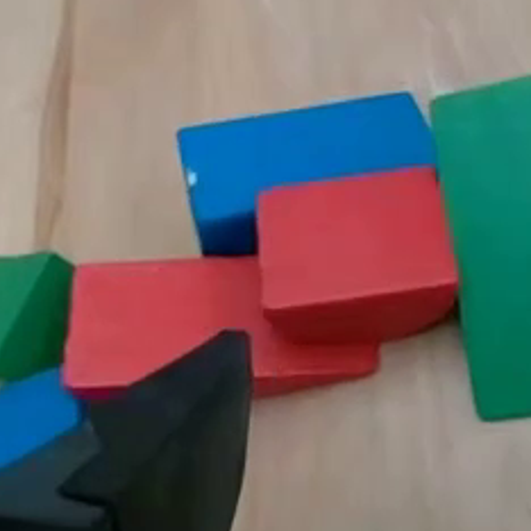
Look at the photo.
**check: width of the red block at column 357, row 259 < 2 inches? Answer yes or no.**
yes

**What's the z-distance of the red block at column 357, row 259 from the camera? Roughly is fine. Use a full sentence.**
The estimated depth of the red block at column 357, row 259 from the camera is 6 inches.

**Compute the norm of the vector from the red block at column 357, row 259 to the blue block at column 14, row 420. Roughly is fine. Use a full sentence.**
The red block at column 357, row 259 and the blue block at column 14, row 420 are 3 inches apart.

